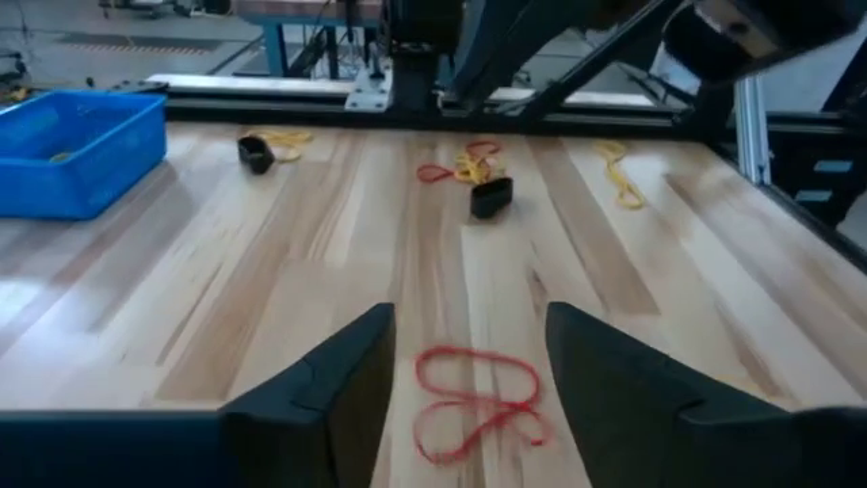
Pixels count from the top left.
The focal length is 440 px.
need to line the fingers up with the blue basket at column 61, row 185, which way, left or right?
left
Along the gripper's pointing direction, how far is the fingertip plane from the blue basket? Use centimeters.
22.0
